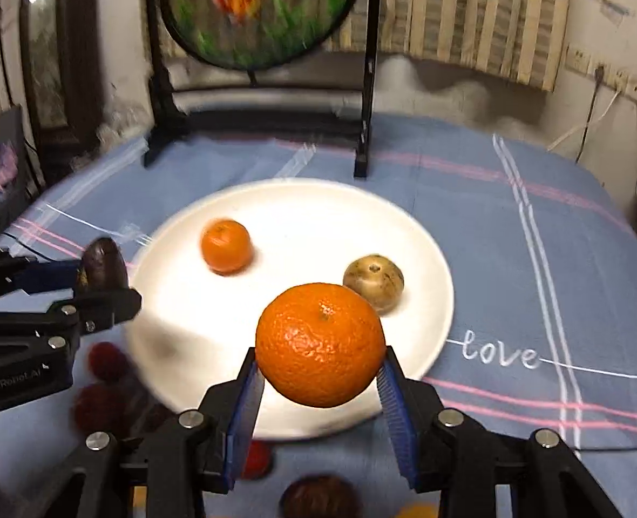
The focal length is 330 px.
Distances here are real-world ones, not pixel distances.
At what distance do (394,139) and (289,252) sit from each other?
12.27 inches

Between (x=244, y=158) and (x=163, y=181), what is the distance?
0.394 ft

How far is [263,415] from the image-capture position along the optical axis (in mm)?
186

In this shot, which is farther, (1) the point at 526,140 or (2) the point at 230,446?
(1) the point at 526,140

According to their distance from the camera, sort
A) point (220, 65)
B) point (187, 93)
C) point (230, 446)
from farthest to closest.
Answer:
point (187, 93), point (220, 65), point (230, 446)

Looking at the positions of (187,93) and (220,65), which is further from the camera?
(187,93)

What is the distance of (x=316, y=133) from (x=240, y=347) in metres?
0.350

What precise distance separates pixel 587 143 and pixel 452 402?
1.113 meters

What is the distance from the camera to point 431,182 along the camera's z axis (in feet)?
1.312

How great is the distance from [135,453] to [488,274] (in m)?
0.300

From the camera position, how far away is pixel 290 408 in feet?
0.630

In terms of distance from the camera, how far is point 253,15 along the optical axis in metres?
0.367

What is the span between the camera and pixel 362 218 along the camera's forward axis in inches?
12.42

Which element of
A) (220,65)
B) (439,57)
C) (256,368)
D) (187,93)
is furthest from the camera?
(439,57)

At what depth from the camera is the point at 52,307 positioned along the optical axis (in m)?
0.105

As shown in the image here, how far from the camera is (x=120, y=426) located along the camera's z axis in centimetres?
16.5

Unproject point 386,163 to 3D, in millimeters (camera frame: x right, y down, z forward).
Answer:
(93, -132, 442)

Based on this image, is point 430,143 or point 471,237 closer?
point 471,237

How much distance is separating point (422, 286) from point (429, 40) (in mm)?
852

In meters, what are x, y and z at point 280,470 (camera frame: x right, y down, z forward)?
(-0.023, 0.125, 0.168)

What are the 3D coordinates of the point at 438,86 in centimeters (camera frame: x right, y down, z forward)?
(37.7, -55.2, 90.9)

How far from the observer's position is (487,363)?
214mm

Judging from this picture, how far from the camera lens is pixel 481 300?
0.259 meters
